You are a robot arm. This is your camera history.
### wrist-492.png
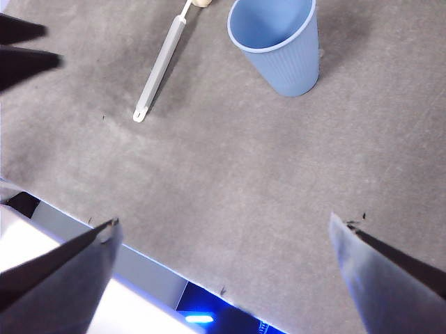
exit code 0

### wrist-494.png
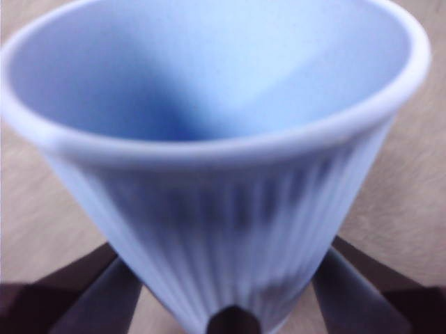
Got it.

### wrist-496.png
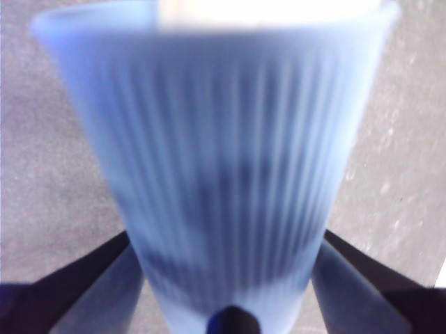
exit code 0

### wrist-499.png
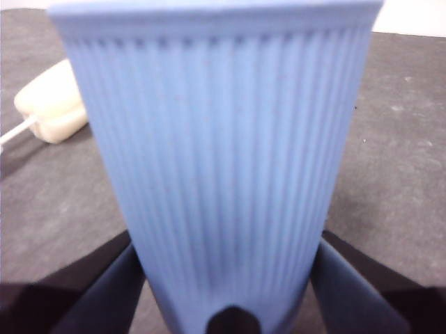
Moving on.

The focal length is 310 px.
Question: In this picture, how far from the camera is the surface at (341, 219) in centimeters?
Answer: 21 cm.

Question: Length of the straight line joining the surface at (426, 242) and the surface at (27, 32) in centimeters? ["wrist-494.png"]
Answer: 20 cm.

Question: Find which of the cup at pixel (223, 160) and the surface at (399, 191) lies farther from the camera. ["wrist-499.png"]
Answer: The surface at (399, 191).

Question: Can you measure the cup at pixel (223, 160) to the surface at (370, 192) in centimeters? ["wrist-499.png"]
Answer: 21 cm.

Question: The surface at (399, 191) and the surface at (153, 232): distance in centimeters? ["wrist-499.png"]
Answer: 22 cm.

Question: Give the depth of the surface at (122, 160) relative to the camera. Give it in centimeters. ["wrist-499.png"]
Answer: 7 cm.

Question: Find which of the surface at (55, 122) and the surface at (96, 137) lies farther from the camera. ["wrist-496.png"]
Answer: The surface at (55, 122).

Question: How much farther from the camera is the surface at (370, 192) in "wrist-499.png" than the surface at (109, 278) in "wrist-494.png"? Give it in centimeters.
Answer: 14 cm.

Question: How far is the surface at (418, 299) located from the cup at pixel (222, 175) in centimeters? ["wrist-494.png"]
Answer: 7 cm.

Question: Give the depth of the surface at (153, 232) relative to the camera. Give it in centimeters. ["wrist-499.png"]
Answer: 8 cm.

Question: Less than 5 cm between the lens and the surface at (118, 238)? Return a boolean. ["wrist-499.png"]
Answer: False

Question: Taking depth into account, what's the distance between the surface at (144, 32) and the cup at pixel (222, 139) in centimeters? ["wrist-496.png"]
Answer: 3 cm.

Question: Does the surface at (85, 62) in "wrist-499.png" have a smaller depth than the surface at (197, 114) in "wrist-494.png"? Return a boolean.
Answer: True

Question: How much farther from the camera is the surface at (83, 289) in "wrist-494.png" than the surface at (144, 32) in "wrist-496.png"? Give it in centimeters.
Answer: 3 cm.

